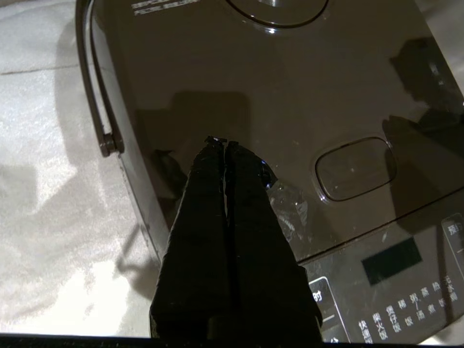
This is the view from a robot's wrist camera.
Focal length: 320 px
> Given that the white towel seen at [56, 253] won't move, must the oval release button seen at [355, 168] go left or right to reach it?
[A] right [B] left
B
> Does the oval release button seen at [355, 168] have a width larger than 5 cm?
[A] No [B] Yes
A
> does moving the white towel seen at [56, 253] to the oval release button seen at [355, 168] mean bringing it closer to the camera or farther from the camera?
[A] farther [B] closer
B
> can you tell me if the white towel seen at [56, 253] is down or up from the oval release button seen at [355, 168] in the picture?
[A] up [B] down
B
